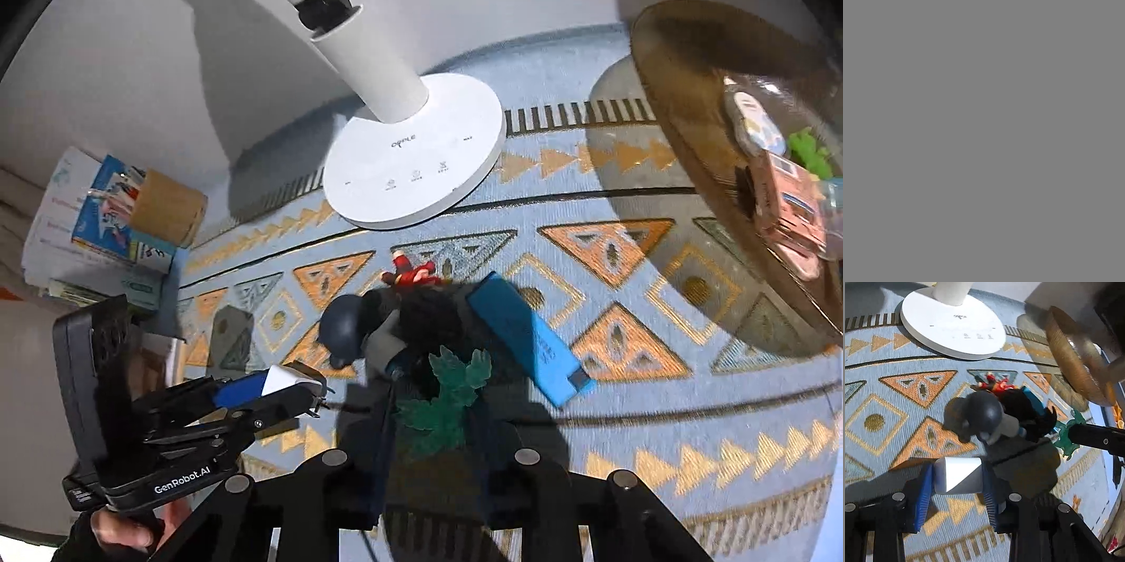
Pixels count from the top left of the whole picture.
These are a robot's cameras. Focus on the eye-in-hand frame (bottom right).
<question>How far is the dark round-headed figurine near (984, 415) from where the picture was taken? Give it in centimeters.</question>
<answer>About 14.2 cm from the camera.</answer>
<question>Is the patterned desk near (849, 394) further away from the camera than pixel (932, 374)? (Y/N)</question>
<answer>N.</answer>
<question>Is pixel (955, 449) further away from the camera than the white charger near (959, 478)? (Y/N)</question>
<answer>Y.</answer>
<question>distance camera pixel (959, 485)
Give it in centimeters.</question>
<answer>Estimated at 10.4 cm.</answer>
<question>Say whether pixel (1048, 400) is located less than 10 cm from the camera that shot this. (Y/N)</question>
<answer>N.</answer>
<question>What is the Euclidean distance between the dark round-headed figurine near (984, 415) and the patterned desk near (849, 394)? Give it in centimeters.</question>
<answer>12.6 cm or so.</answer>
